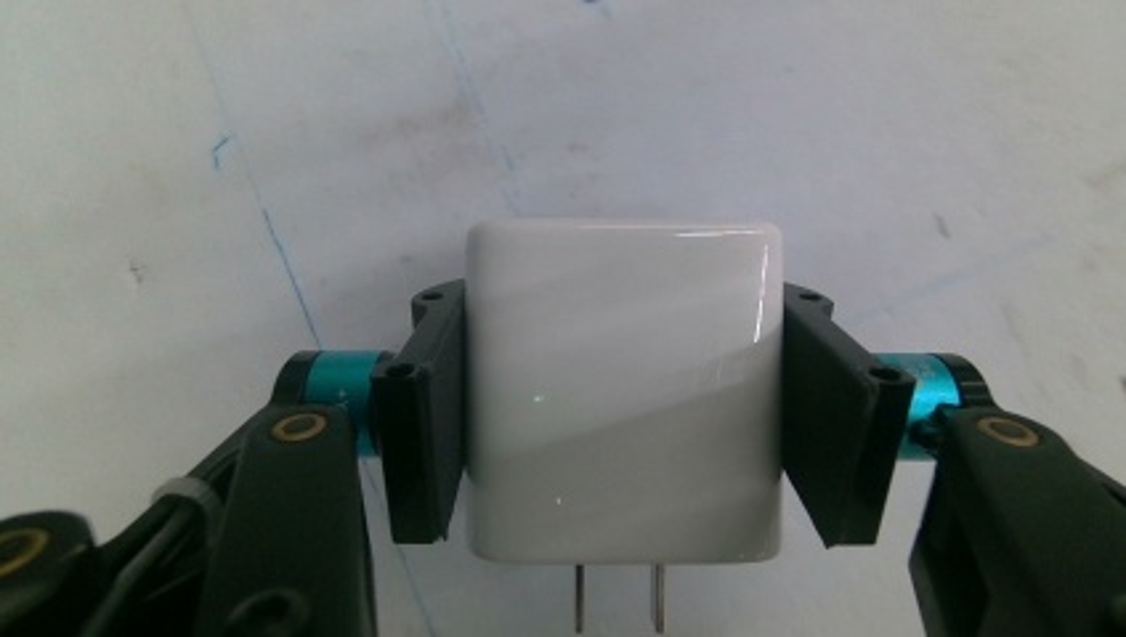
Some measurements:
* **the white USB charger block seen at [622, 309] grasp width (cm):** 4.6
